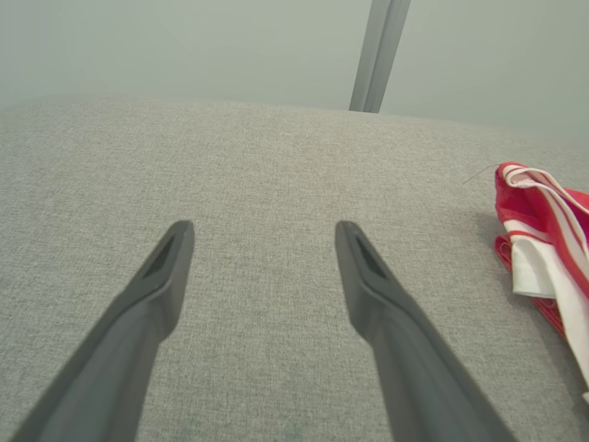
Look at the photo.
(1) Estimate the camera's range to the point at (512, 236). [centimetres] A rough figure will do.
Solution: 24 cm
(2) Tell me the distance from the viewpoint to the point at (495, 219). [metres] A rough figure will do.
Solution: 0.29 m
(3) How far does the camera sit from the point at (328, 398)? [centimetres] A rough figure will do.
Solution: 17 cm
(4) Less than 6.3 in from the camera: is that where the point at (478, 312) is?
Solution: No
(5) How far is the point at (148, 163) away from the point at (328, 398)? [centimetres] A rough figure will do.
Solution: 23 cm
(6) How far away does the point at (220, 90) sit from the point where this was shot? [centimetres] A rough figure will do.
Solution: 75 cm
